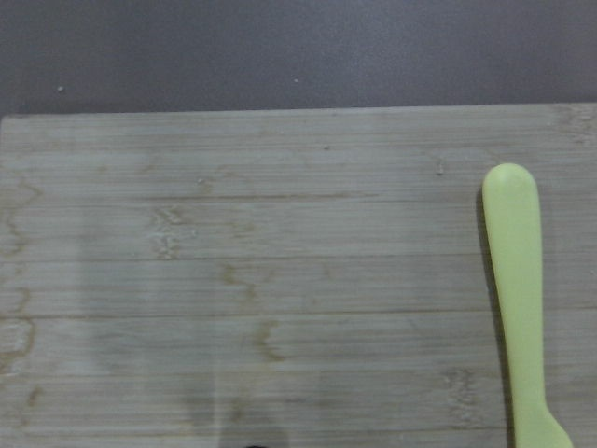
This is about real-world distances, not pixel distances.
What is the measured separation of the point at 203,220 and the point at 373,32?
116 millimetres

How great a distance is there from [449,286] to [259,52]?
133 millimetres

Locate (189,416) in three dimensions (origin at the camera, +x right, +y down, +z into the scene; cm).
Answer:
(-4.4, 7.8, 17.3)

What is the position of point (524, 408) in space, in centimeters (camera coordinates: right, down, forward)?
(8.7, 7.2, 16.7)

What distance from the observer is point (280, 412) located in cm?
17.3

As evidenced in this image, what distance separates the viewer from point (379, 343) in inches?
6.94

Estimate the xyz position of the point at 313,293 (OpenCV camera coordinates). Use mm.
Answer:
(6, 29, 179)

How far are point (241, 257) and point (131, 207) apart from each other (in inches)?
2.03

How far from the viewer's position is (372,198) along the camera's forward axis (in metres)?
0.184

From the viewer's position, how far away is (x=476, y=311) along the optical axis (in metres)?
0.178

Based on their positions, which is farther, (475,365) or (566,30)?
(566,30)

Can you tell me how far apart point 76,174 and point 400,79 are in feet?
0.491

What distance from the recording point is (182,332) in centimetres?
17.7

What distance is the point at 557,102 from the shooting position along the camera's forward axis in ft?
0.639

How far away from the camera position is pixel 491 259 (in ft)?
0.591

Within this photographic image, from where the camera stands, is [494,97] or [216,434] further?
[494,97]

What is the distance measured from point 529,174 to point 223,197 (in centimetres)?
12.8

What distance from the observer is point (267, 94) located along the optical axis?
0.196m

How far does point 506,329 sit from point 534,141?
0.082m

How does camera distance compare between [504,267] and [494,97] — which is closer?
[504,267]

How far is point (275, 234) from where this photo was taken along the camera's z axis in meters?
0.182
